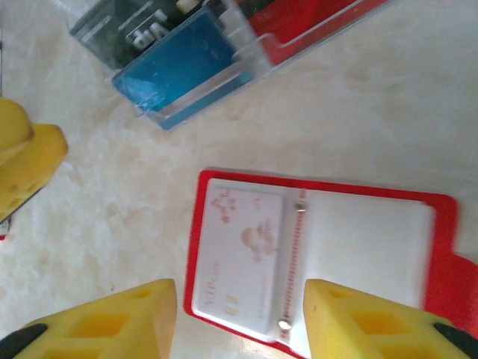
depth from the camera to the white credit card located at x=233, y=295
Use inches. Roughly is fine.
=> 8 in
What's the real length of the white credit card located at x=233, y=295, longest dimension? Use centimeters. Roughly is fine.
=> 9 cm
